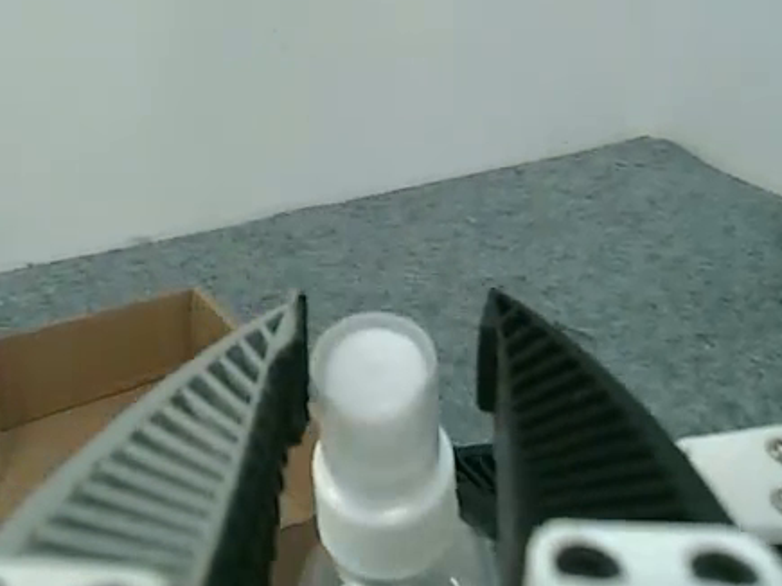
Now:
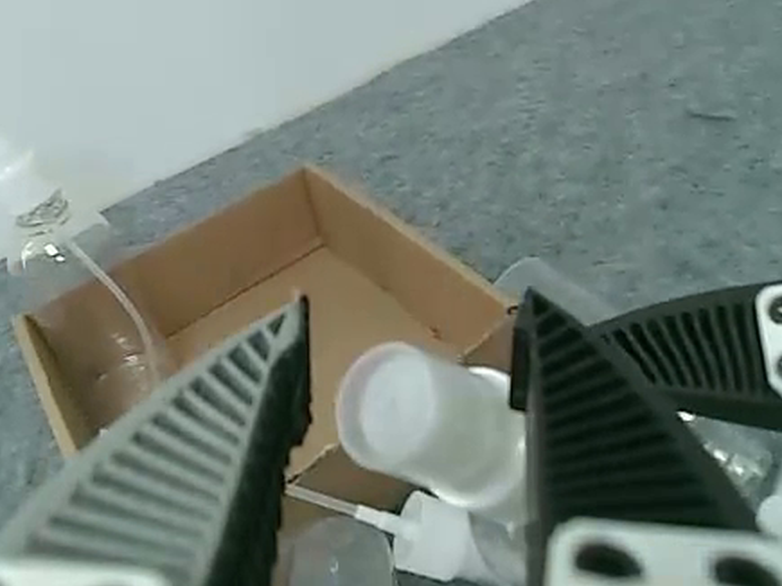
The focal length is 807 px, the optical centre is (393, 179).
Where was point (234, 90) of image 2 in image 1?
[136, 195]
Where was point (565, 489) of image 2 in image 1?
on the gripper
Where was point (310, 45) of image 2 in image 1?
[222, 171]
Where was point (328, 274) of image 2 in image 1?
hidden
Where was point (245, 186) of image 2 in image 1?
[121, 291]
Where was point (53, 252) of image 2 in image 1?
out of view
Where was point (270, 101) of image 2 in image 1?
[168, 214]
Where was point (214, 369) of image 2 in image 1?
on the gripper
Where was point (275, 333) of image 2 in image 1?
on the gripper
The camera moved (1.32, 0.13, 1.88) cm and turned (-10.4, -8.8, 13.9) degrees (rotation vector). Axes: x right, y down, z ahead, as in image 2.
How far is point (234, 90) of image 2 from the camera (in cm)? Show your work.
In image 1: (136, 195)
Lens distortion: small
Corrected for the turn = (136, 195) rotated by (10.4, 8.8, -13.9) degrees = (259, 96)
Parallax in x = 259 - 234 = 25 px
Pixels from centre = 259 - 393 = -134 px
Depth = (focal length * move right - pixels from centre * move ahead) / parallax = (807 * 1.32 - (-134) * 1.88) / 25 = (1065.24 - (-251.92)) / 25 = 1317.16 / 25 = 52.7 cm
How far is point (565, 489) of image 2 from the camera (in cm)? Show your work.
In image 1: it moves with the camera, so can't triangulate
Estimated depth ≈ 9.1 cm
